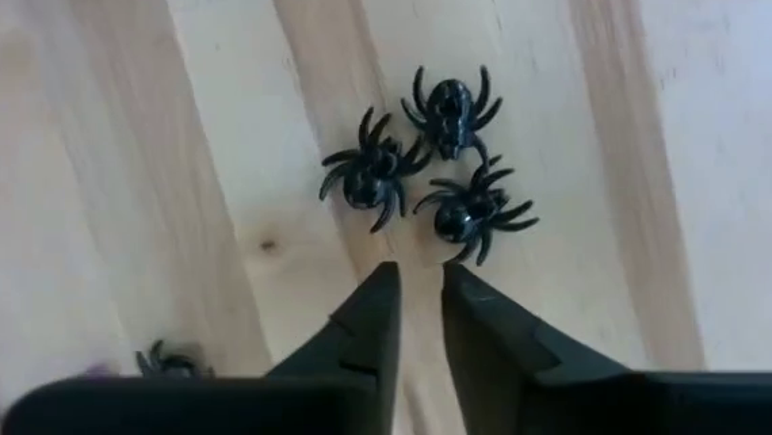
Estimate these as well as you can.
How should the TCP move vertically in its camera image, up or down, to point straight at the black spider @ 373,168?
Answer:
Up.
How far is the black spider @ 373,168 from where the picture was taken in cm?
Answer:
Approx. 12.9 cm.
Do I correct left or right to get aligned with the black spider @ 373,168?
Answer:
Left.
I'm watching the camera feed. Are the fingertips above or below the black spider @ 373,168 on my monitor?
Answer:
Below.
